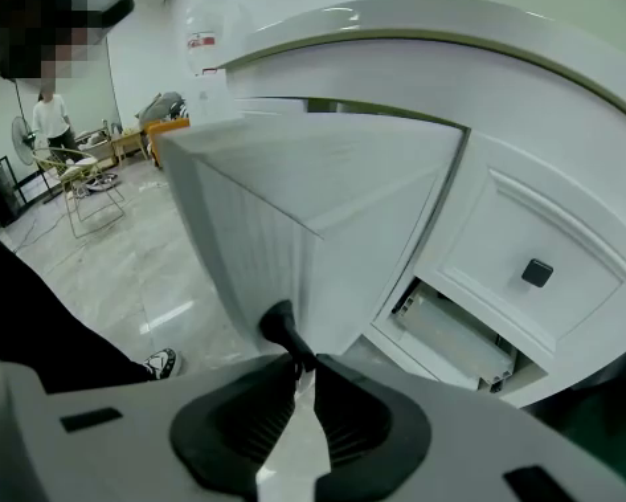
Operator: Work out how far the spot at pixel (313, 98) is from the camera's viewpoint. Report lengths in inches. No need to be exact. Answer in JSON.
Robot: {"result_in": 12}
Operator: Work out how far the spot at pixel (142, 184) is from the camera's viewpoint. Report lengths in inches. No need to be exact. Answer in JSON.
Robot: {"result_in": 64}
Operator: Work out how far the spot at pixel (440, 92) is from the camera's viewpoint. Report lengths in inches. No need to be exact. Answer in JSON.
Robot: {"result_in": 7}
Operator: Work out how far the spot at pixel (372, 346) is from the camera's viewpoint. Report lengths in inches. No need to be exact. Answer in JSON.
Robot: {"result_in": 24}
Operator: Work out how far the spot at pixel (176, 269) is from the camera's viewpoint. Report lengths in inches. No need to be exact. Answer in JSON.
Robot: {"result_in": 33}
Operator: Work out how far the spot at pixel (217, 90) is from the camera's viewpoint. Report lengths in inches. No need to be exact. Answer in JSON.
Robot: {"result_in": 44}
